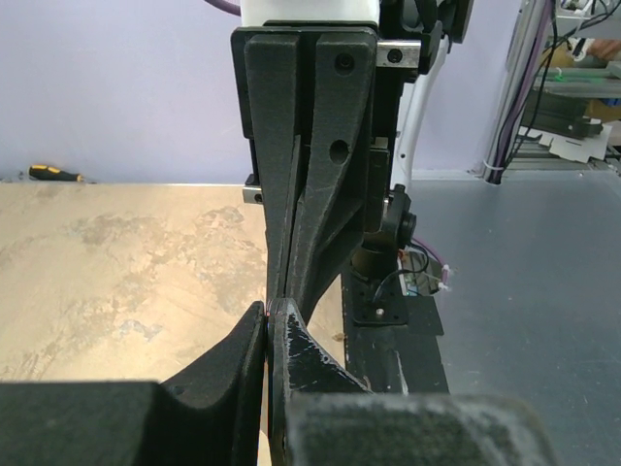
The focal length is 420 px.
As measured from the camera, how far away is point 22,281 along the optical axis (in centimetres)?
59.7

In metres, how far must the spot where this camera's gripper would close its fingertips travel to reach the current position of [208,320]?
0.425

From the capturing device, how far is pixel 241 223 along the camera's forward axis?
27.91 inches

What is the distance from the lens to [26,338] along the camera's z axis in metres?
0.516

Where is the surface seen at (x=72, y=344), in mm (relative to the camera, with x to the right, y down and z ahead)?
(-301, 140, 512)

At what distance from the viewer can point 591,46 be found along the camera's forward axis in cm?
112.7

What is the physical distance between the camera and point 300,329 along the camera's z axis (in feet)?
0.367

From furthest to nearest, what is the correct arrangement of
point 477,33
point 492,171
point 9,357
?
point 492,171 > point 477,33 > point 9,357

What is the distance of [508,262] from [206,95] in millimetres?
579

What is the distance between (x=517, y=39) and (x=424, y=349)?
510mm

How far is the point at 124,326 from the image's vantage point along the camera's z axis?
1.756 feet

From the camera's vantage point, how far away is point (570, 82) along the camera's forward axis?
1144 mm

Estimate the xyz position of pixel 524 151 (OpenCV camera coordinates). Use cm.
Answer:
(45.4, -17.2, 89.7)

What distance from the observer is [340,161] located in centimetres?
16.4

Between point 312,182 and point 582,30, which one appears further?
point 582,30

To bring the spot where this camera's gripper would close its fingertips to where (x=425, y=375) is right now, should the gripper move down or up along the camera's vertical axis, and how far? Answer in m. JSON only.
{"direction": "down", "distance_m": 0.137}

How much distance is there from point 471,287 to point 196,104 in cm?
56.2

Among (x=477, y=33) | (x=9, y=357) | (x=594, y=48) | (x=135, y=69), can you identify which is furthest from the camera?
(x=594, y=48)

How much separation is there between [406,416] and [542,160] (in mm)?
972

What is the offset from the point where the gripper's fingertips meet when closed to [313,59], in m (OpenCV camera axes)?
(0.014, -0.092, 0.014)

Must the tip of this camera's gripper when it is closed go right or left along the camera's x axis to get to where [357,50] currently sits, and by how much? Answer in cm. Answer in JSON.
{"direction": "right", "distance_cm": 3.0}

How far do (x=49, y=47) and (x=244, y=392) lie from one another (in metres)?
0.842

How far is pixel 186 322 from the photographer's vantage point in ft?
1.773

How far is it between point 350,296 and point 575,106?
85.4cm

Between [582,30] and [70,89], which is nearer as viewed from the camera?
[582,30]

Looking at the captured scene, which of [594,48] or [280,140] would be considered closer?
[280,140]

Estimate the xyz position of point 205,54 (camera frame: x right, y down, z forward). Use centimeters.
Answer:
(-18.0, -30.3, 70.3)
